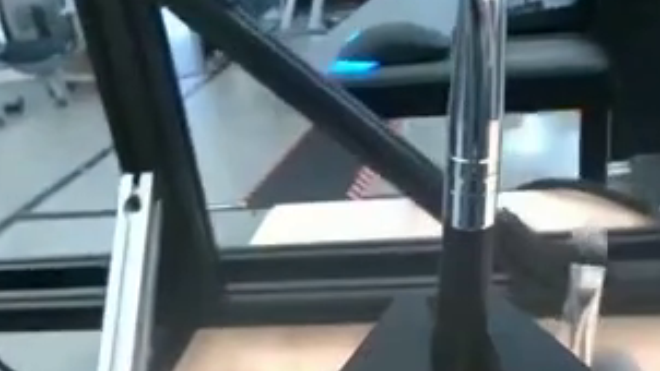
Between the spot at (643, 232) and the spot at (438, 68), the one closer to the camera is the spot at (643, 232).
Out of the spot at (610, 236) and the spot at (228, 180), the one further from the camera is the spot at (228, 180).
Taking depth into account, the spot at (414, 190) and the spot at (610, 236) are 0.146 m apart.
The distance from the camera to the spot at (337, 225) is 0.551 m.
By my estimate, the spot at (414, 190) is 0.394 m from the camera.
